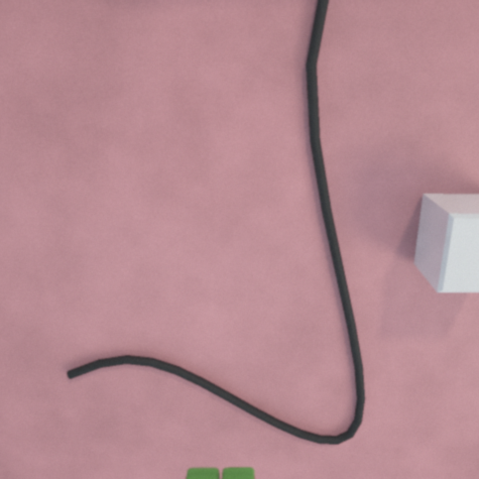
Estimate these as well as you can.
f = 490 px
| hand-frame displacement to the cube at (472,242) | 0.090 m right, then 0.024 m up, then 0.085 m forward. |
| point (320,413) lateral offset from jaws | 0.039 m right. |
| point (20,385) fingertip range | 0.168 m. |
